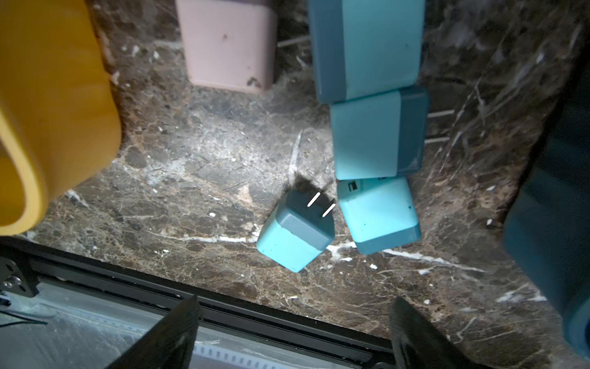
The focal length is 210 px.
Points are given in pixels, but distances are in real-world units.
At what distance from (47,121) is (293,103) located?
0.405 feet

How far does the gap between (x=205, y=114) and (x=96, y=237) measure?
0.576 ft

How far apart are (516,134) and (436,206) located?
57 mm

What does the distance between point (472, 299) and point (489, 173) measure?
0.396 feet

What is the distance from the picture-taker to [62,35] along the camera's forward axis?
10.3 centimetres

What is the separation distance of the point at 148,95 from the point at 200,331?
252mm

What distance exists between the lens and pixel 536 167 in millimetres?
124

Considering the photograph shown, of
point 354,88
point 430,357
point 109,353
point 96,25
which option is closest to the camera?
point 430,357

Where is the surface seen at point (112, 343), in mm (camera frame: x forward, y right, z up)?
(293, -255, -207)

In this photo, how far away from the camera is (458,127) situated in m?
0.12

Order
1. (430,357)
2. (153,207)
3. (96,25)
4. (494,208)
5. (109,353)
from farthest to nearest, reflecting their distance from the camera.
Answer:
(109,353) > (153,207) > (494,208) > (96,25) > (430,357)

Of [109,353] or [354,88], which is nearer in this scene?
[354,88]

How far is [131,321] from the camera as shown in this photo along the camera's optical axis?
259 mm

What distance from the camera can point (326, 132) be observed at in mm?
133

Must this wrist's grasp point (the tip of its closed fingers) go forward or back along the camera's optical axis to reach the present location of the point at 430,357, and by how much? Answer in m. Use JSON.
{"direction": "back", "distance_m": 0.028}

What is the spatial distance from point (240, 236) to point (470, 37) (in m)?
0.19

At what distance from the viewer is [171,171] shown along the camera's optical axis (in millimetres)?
158

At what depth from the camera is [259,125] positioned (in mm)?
135

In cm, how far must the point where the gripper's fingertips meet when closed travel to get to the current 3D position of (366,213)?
6.5

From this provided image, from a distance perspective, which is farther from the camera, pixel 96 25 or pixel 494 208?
pixel 494 208

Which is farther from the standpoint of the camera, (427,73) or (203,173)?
(203,173)

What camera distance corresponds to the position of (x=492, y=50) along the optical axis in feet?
0.34

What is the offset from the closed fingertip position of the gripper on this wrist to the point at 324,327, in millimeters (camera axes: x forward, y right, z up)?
(136, 35, -95)

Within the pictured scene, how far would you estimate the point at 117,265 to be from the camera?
220 mm

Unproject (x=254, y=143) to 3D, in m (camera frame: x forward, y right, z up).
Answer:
(0.141, -0.026, 0.028)

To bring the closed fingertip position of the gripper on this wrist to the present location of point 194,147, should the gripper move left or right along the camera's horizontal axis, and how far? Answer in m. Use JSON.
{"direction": "left", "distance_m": 0.070}

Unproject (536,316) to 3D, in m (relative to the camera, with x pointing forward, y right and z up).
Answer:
(0.188, 0.223, -0.110)
